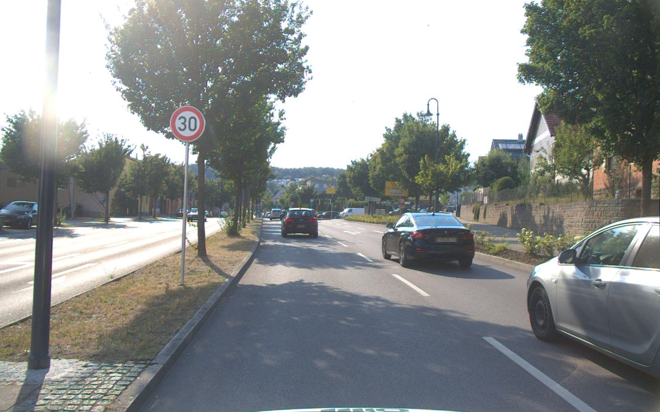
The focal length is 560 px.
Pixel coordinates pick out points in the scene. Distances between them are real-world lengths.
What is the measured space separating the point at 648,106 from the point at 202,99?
1014cm

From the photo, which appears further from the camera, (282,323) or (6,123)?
(6,123)

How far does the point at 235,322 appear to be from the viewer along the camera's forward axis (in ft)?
23.9

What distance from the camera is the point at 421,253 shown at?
13322 millimetres

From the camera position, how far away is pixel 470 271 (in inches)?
534

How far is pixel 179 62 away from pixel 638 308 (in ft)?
34.3

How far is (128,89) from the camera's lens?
13428 millimetres

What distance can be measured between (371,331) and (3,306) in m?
5.48

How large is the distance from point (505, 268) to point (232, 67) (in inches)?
325

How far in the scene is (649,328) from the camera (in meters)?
4.47

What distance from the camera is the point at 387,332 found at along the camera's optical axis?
6.83 meters

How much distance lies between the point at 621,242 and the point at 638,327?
2.77ft

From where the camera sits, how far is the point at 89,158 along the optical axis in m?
46.7

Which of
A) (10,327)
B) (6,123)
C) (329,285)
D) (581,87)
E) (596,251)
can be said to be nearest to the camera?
(596,251)

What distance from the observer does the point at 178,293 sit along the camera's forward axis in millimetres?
8758

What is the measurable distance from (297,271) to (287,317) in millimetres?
5618

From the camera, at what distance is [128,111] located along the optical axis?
13.5 meters

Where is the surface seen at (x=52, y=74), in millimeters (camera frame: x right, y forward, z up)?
(-2353, 4615, 1015)

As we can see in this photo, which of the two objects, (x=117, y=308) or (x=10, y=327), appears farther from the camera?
(x=117, y=308)

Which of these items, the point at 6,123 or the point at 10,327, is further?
the point at 6,123

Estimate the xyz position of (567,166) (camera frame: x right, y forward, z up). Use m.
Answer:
(12.23, 29.29, 1.82)

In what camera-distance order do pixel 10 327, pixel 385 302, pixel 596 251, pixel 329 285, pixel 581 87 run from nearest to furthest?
pixel 596 251 → pixel 10 327 → pixel 385 302 → pixel 329 285 → pixel 581 87

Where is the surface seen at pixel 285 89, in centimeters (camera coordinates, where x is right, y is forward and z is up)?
(-128, 1413, 274)
